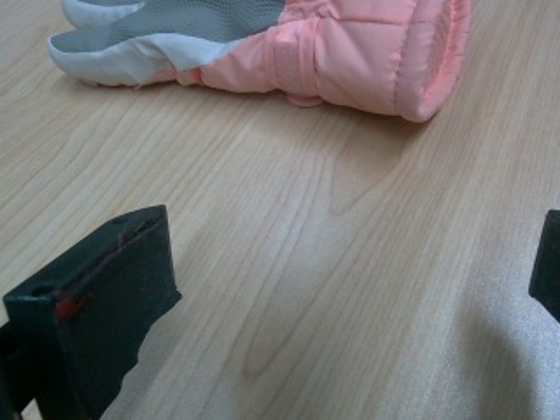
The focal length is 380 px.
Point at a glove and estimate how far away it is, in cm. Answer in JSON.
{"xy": [364, 55], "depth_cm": 13.0}
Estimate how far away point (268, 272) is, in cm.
12.4
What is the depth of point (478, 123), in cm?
14.9
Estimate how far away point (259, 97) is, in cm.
17.3
